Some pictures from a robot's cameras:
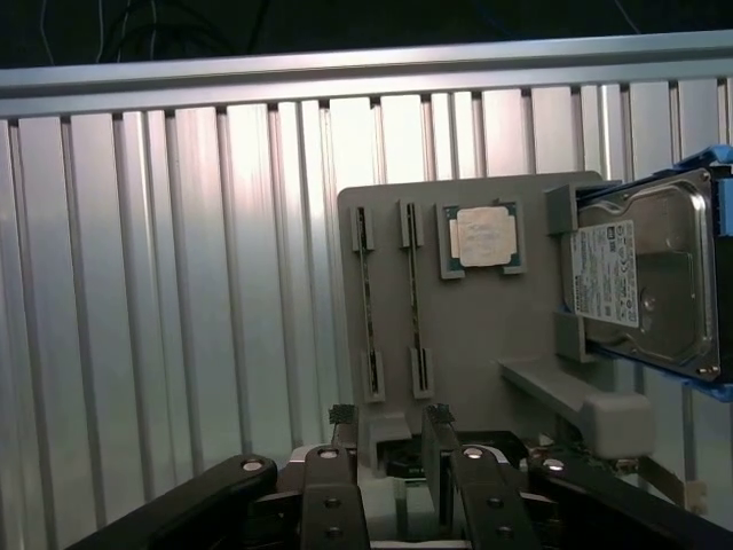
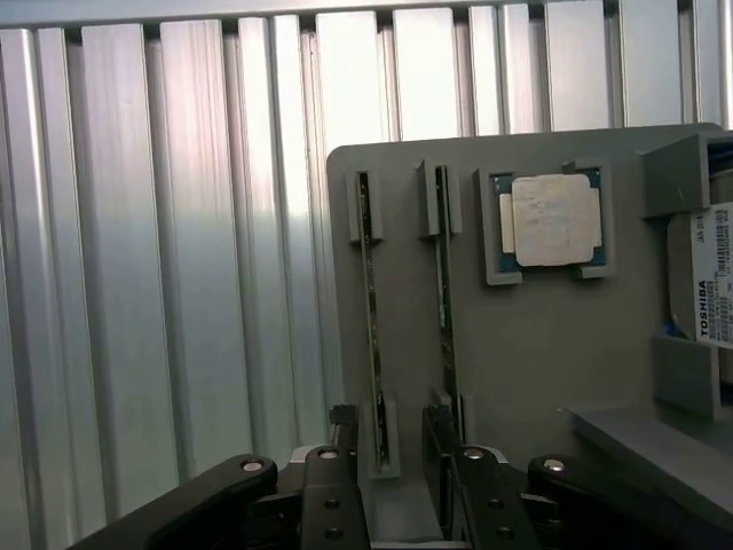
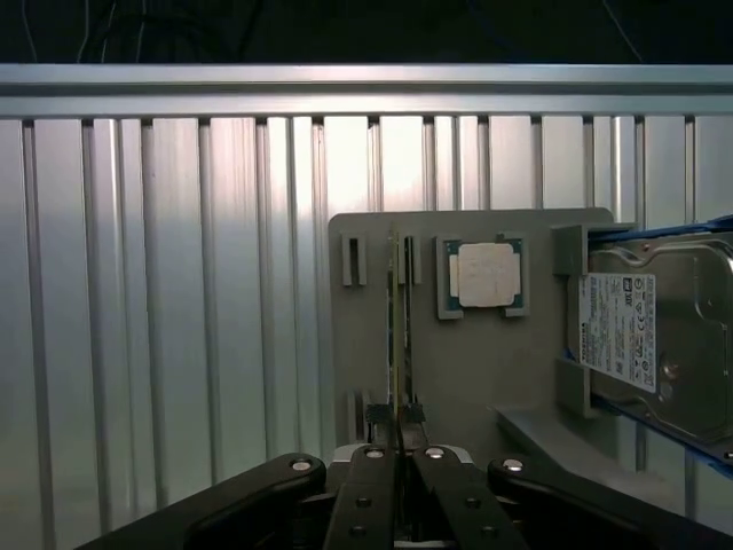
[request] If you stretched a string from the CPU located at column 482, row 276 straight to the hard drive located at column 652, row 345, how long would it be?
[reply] approximately 10.9 cm
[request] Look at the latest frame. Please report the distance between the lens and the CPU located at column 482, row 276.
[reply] approximately 30.8 cm
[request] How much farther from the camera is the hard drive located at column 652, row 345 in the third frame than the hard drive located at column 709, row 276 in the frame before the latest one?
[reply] 3.3 cm
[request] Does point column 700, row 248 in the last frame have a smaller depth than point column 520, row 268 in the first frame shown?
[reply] yes
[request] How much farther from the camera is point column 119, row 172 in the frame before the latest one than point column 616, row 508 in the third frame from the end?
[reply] 14.9 cm
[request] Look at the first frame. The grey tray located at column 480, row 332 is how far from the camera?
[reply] approximately 34.8 cm
